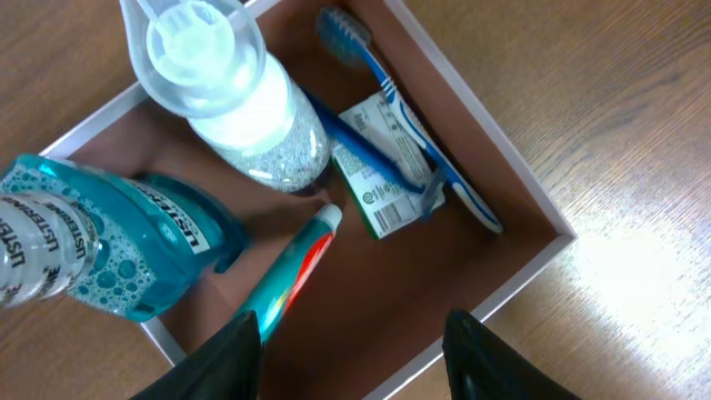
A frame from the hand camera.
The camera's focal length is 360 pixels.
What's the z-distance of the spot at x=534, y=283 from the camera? 272 millimetres
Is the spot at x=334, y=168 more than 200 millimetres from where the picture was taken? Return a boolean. true
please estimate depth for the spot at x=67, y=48 256 millimetres
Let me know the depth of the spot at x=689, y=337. 278 millimetres
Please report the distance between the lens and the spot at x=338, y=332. 259 millimetres
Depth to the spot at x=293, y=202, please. 261 millimetres
